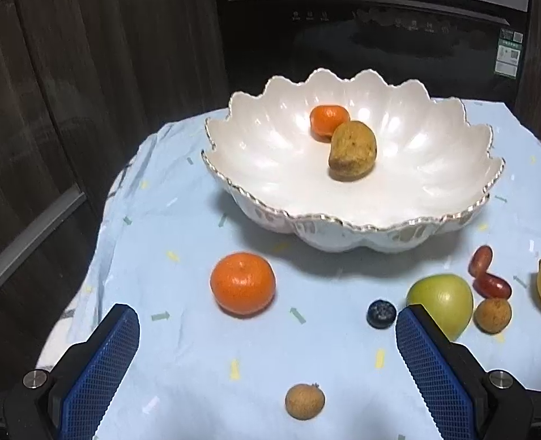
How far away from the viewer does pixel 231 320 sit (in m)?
0.243

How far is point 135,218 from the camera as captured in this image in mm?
324

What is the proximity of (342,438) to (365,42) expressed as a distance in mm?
595

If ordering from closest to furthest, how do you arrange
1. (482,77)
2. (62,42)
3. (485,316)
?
(485,316)
(62,42)
(482,77)

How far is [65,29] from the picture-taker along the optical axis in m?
0.378

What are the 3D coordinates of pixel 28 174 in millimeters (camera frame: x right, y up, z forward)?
(-337, 61, 398)

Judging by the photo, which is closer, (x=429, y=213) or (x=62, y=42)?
(x=429, y=213)

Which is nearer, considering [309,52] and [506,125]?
[506,125]

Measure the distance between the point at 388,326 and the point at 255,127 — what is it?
0.252 meters

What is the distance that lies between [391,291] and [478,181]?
0.431 ft

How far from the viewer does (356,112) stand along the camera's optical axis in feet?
1.338

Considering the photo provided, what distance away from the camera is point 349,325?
235mm

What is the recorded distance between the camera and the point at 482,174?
0.897ft

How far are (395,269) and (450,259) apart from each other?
52mm

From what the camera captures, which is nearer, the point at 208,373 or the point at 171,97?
the point at 208,373

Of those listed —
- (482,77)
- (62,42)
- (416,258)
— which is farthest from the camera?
(482,77)

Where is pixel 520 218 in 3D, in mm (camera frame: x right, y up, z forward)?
(254, 1, 288)

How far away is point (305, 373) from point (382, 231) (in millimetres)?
104

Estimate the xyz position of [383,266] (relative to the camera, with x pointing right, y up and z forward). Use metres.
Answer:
(0.092, -0.038, 0.271)

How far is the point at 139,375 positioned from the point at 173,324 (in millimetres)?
48

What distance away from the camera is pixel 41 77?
37.1 centimetres

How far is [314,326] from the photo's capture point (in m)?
0.237

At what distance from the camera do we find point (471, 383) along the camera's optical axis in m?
0.067
